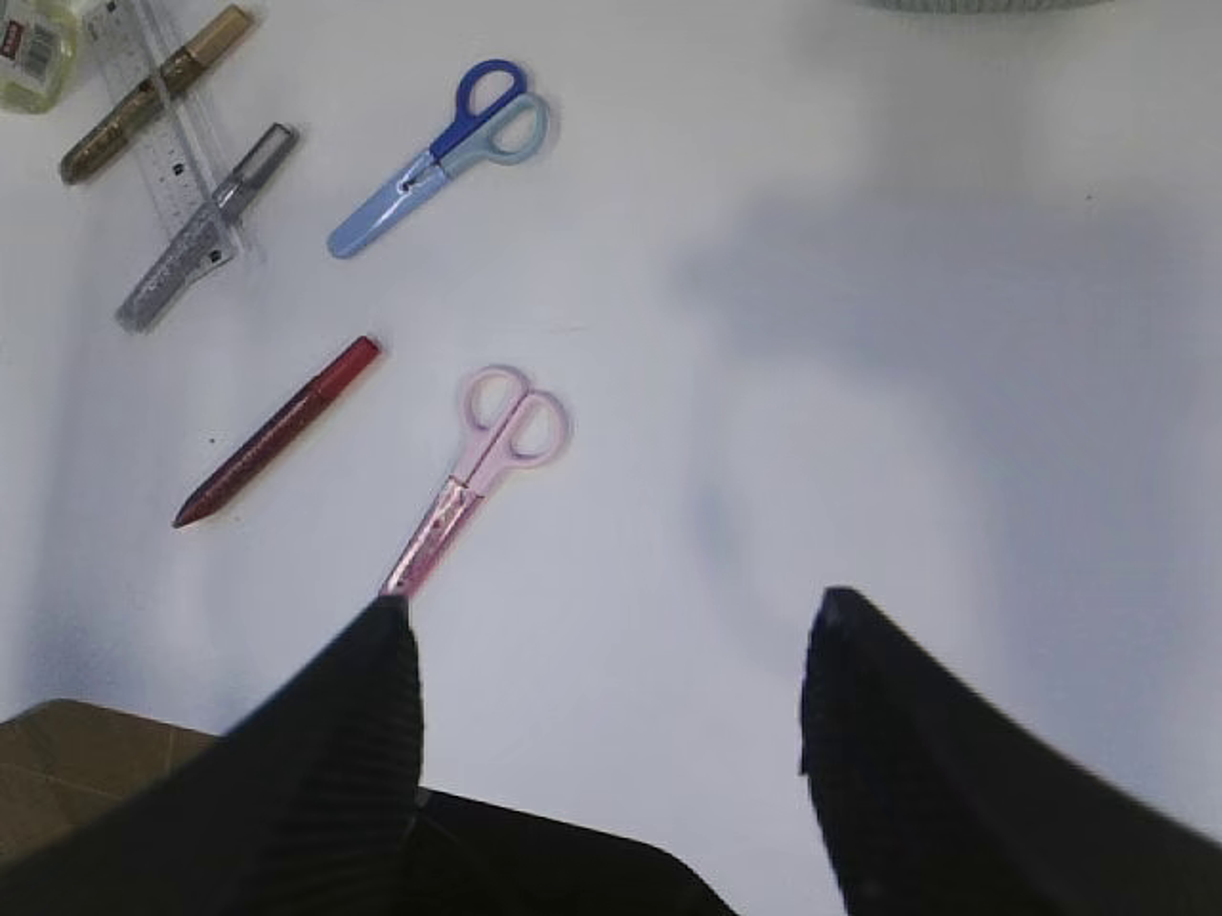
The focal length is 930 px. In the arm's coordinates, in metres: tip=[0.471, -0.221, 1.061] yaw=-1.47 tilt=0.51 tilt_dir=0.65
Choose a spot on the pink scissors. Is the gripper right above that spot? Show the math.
Pink scissors: pixel (480, 479)
Going straight down, the gripper lands at: (780, 487)
Error right in the picture ≈ -0.132 m
Error up in the picture ≈ 0.002 m
Picture right, in the arm's axes = (cos(yaw), sin(yaw)) = (cos(-1.47), sin(-1.47)) = (0.101, -0.995)
Picture up, in the arm's axes = (-sin(yaw), cos(yaw)) = (0.995, 0.101)
Move = error right * picture right + error up * picture up = -0.132 * (0.101, -0.995) + 0.002 * (0.995, 0.101) = (-0.011, 0.132) m
New position = tip + move = (0.471, -0.221) + (-0.011, 0.132) = (0.460, -0.089) m
Length of the move = sqrt((-0.011)^2 + 0.132^2) = 0.132 m
Lined up (within 0.02 m)? 0.132 >= 0.02, so no
